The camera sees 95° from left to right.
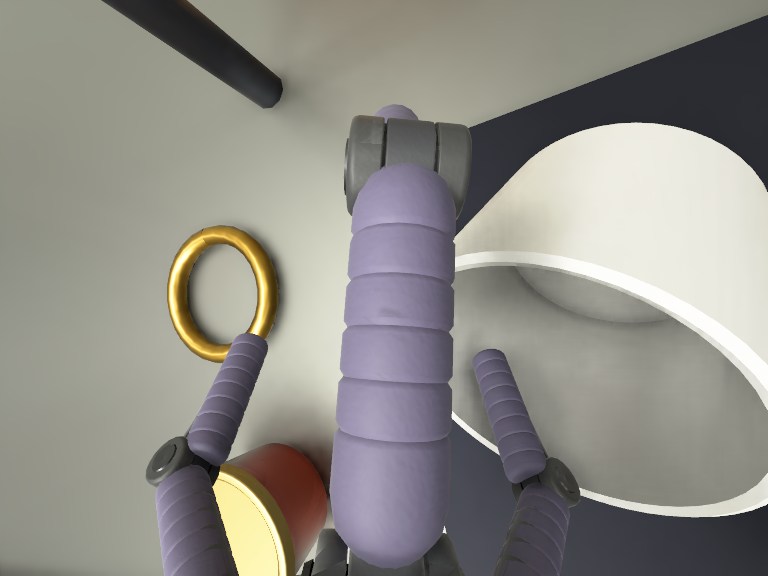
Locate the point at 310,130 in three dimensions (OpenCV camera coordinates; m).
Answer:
(-0.056, -0.121, 0.272)

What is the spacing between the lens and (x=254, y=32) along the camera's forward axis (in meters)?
0.29

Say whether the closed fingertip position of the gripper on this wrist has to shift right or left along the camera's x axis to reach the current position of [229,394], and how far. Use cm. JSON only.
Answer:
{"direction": "left", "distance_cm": 5.0}

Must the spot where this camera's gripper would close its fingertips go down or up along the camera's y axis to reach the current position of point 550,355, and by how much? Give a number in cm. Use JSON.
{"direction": "down", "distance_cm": 2.8}

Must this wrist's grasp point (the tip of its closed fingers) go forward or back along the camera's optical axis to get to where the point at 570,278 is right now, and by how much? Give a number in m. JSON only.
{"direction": "forward", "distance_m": 0.039}

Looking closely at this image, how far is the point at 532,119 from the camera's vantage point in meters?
0.19

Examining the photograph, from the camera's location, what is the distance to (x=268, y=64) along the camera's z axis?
0.29m

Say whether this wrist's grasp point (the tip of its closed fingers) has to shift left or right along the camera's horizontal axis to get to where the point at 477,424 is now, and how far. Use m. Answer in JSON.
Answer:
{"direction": "right", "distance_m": 0.039}

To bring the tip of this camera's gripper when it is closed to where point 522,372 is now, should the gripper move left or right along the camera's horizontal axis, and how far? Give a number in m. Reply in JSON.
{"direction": "right", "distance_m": 0.064}

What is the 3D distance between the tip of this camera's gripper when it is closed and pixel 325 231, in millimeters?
151

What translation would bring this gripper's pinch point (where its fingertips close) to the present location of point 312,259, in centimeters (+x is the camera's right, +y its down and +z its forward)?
(-5.3, -2.5, 14.2)

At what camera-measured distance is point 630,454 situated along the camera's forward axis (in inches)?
4.73

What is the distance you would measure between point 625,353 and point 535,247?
0.368 ft

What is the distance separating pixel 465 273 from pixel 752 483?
0.329ft

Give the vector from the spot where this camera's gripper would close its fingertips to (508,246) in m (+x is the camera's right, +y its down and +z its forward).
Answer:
(0.030, -0.012, -0.050)

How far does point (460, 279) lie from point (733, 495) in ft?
0.32

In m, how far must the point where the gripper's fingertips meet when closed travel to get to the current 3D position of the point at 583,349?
0.10

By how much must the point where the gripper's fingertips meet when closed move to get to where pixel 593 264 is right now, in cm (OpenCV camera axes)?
(4.3, -0.8, -6.2)

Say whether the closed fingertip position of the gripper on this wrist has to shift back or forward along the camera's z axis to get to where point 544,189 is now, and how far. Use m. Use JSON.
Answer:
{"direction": "back", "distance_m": 0.031}

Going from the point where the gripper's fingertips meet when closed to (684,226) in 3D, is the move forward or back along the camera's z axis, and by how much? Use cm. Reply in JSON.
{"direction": "back", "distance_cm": 5.2}
